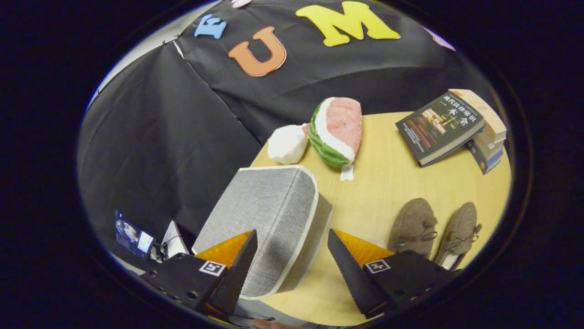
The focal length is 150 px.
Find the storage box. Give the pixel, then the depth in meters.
<269, 219>, 0.186 m

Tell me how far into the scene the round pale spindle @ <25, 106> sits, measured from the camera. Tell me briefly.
I can't find the round pale spindle in this picture.

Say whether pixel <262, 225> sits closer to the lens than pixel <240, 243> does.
Nope

